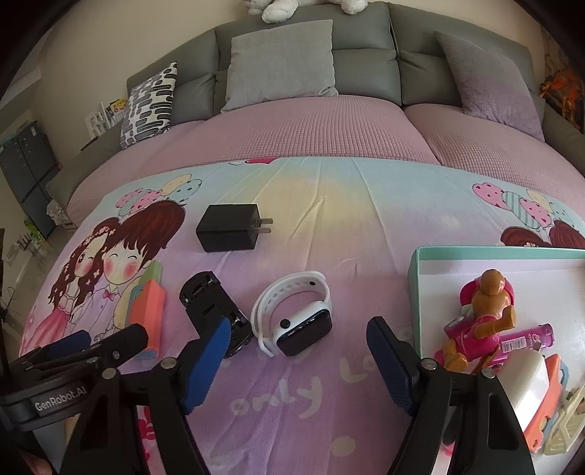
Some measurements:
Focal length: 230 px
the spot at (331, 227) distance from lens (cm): 20
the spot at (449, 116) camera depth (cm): 42
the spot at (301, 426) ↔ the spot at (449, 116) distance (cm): 72
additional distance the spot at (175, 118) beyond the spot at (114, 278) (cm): 60
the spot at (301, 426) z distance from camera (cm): 11
